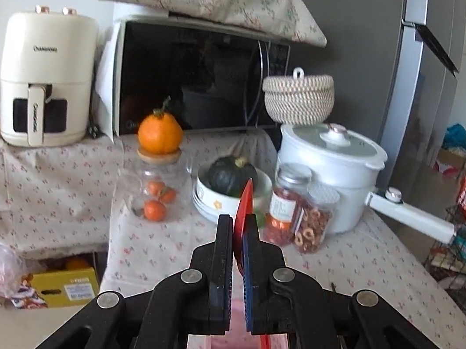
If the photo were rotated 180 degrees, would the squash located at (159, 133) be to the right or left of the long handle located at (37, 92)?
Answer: left
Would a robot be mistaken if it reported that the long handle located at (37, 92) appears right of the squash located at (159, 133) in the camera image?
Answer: yes
